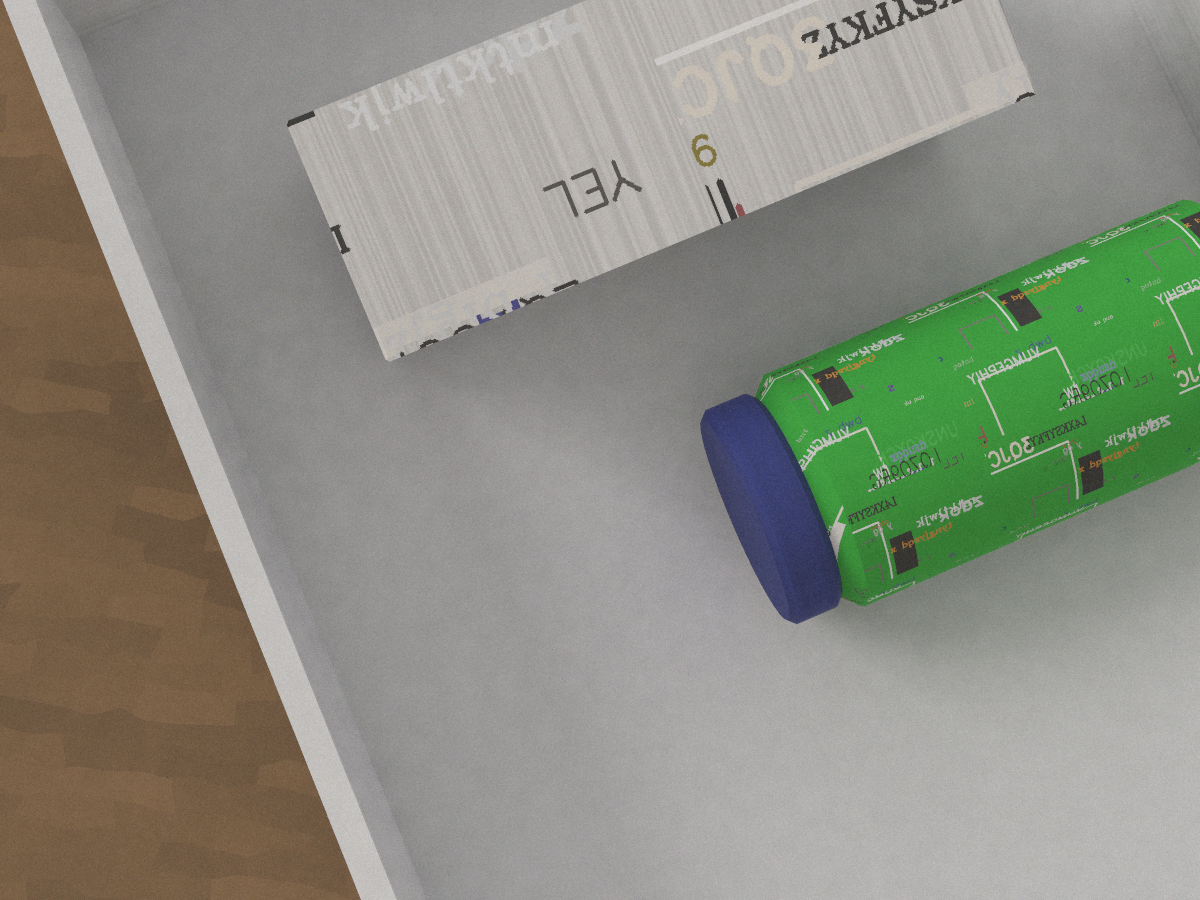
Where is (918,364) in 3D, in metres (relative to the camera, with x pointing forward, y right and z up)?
(0.514, 0.080, 0.022)

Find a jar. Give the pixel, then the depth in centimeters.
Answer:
(968, 420), 50.7 centimeters

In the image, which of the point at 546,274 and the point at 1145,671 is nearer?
the point at 546,274

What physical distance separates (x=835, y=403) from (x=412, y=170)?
0.120m

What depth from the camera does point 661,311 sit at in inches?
22.81

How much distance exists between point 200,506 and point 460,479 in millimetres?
73

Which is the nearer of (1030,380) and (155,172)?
(1030,380)

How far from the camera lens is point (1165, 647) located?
22.22 inches

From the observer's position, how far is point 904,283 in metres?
0.581

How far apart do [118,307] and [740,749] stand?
0.215m

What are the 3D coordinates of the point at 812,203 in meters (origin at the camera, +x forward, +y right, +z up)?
(0.585, 0.061, 0.071)

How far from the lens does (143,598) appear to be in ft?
1.865

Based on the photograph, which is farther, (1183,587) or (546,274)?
(1183,587)

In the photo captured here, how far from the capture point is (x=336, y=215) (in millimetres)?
485

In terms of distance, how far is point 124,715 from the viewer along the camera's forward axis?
56.3 centimetres

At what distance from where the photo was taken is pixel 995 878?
0.554m

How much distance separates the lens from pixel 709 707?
561mm
